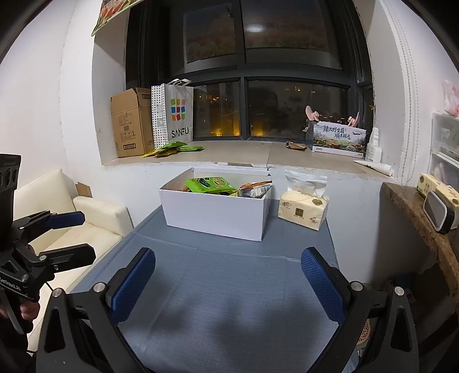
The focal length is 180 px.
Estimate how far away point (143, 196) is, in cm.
81.0
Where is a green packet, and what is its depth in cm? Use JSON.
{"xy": [209, 185], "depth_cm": 49.9}
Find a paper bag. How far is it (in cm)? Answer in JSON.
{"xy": [173, 115], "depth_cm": 92.5}
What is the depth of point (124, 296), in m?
0.066
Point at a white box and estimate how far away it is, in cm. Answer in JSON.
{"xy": [215, 214], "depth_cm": 42.4}
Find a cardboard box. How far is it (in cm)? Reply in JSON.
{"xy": [130, 122], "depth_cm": 79.8}
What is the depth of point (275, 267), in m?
0.345
